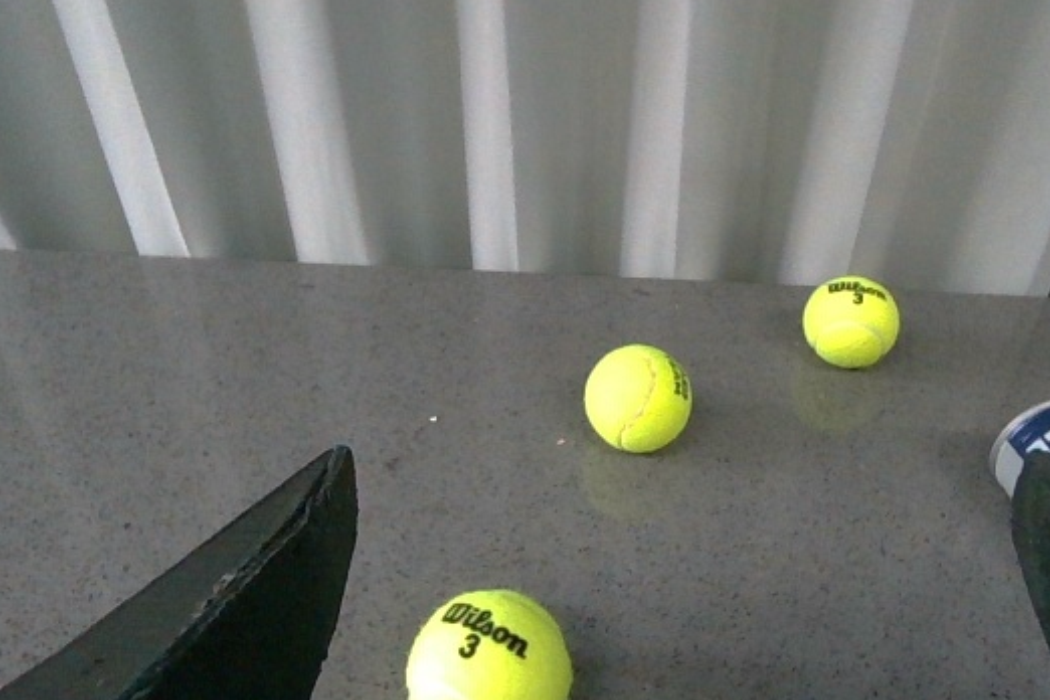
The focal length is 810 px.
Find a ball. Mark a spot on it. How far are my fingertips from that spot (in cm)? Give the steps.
Where the fingertips would meet: pixel (675, 482), depth: about 10.2 cm
Ball: pixel (487, 674), depth: about 31.2 cm
Forward = object depth - fingertip depth = 31.2 - 10.2 = 21.0 cm
Right of the fingertips: about -5.4 cm
Down from the fingertips: about 12.0 cm
Distance = sqrt(forward^2 + right^2 + down^2) = sqrt(21.0^2 + (-5.4)^2 + 12.0^2) = 24.8 cm
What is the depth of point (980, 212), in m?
0.688
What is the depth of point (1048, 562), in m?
0.092
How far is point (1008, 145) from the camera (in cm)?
65.0
